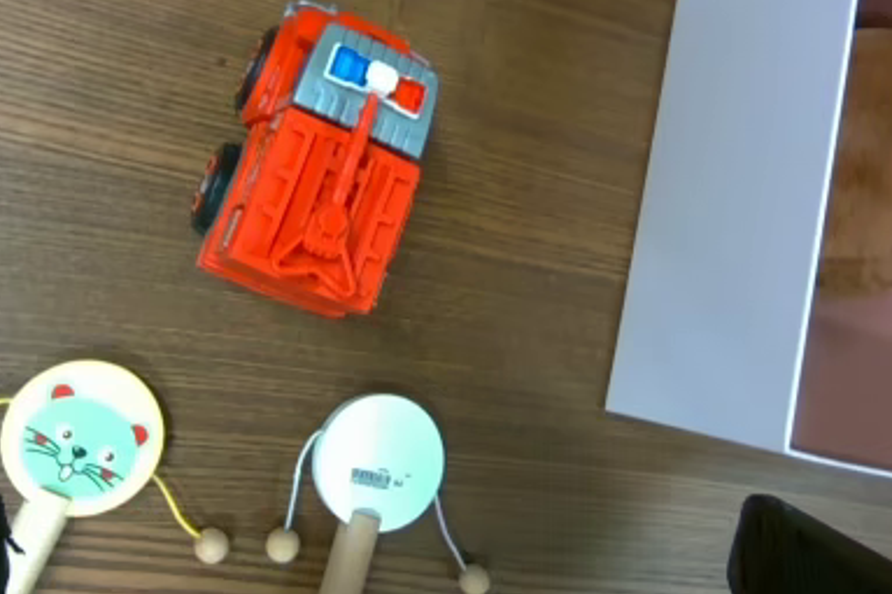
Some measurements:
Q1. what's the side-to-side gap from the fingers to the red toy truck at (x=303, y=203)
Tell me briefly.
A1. Approximately 0.019 m left.

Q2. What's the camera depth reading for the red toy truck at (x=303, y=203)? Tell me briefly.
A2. 0.210 m from the camera.

